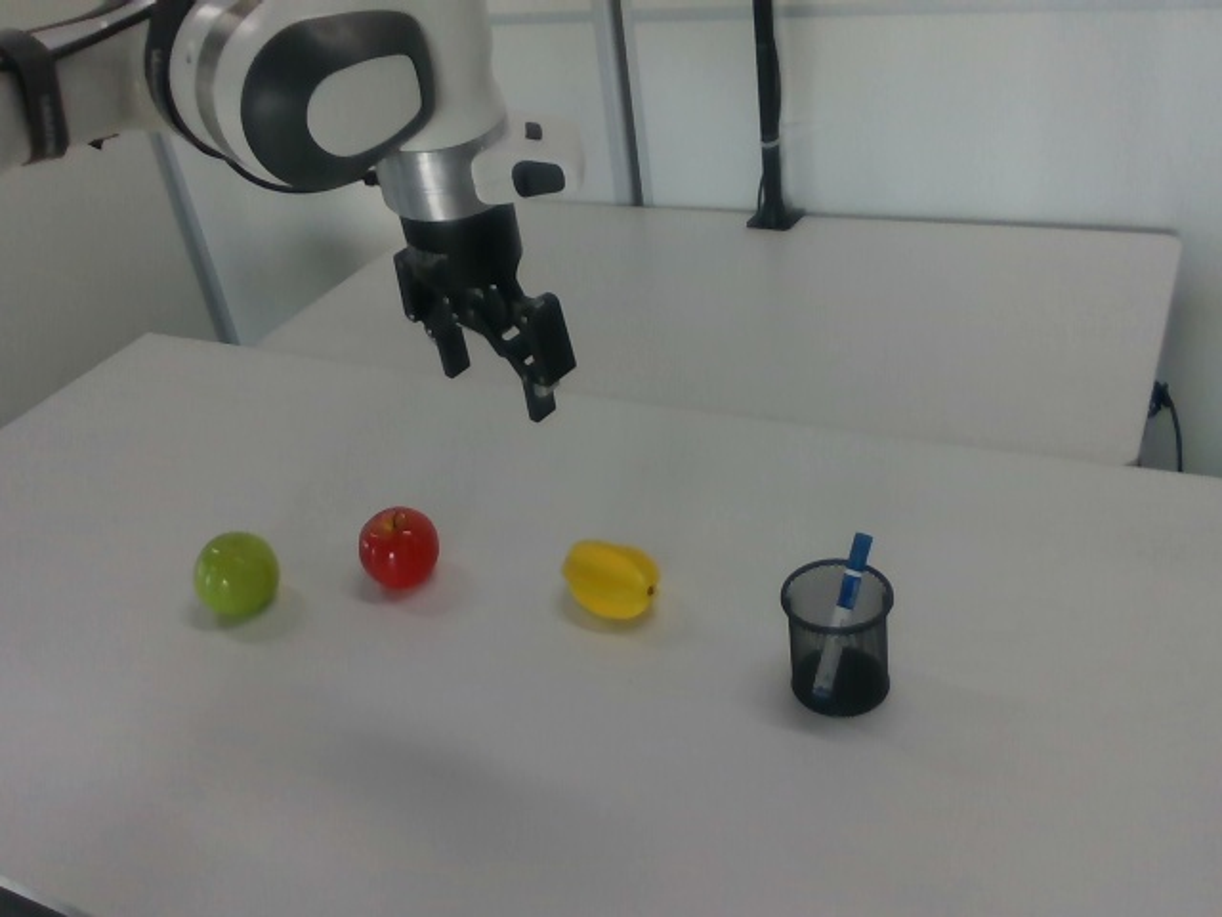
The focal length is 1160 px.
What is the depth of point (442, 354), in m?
0.86
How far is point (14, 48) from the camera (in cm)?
60.1
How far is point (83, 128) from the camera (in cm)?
63.6
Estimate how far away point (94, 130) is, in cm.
64.2
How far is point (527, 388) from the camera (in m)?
0.81
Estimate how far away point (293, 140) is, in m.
0.60
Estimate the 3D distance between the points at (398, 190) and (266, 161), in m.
0.11
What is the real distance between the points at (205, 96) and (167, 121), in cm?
6.5
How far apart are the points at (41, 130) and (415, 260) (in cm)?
23.1
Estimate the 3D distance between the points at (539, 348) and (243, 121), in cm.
24.3
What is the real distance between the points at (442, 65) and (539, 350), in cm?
19.4
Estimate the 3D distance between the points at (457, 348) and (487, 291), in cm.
11.2
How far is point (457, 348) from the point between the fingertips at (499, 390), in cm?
4.8
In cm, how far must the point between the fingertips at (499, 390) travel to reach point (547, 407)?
5.8
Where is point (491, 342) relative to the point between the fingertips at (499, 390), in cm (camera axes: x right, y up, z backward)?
0.1, 2.9, 6.8
